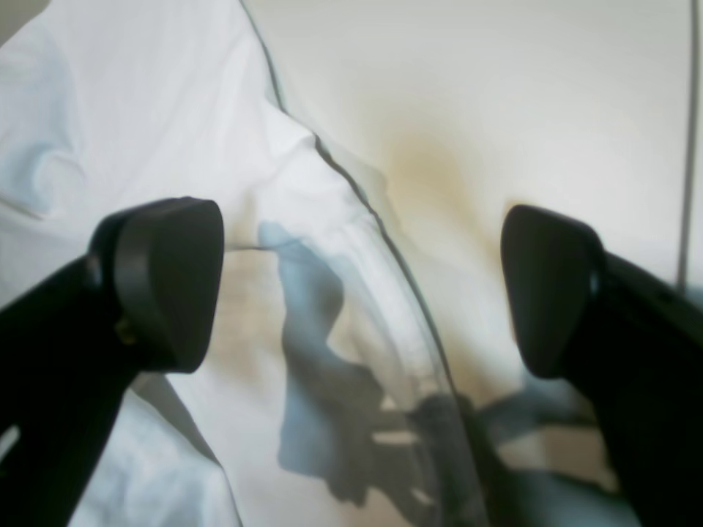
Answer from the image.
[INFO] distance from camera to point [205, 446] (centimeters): 19.5
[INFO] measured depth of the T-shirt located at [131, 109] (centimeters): 21.8
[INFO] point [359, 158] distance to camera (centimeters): 16.1
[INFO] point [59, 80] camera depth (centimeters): 24.1
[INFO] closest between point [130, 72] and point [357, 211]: point [357, 211]
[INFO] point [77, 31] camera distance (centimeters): 23.1
